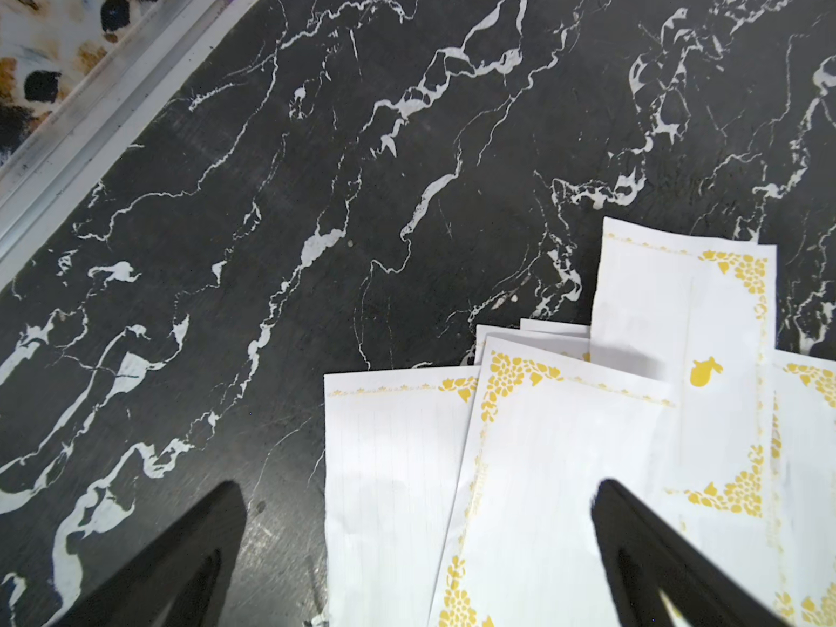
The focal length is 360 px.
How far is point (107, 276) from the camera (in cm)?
18.2
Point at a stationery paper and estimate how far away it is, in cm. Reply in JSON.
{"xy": [396, 414], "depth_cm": 19.0}
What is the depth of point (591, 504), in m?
0.191
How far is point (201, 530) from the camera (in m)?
0.076
